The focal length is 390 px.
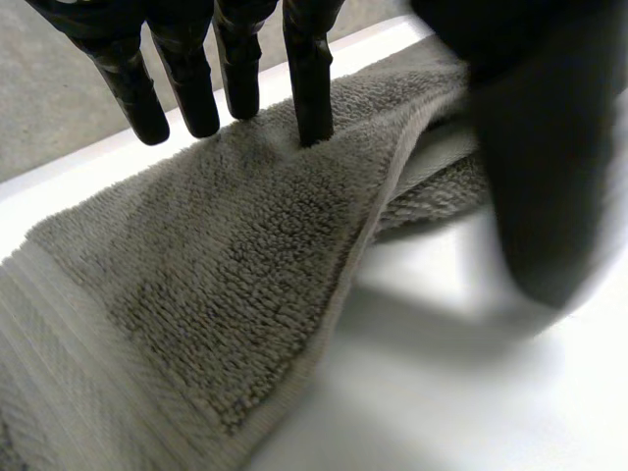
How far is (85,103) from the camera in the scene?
0.581 metres

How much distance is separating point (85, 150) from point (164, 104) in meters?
0.150

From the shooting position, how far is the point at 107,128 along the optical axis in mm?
607

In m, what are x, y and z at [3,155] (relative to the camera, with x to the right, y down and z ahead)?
(-0.434, -0.116, 0.532)

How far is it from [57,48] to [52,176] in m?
0.188

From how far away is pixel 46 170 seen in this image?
1.787 ft

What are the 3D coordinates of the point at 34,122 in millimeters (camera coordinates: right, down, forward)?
(-401, -167, 546)

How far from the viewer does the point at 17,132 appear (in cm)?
53.6

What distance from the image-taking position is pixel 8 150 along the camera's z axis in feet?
1.752

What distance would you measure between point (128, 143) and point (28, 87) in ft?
0.483

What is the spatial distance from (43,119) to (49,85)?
1.89 inches

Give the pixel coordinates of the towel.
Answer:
(246, 295)

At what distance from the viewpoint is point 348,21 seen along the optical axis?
863 millimetres

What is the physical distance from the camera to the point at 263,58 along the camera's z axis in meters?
0.750

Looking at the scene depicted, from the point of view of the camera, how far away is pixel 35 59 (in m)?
0.530
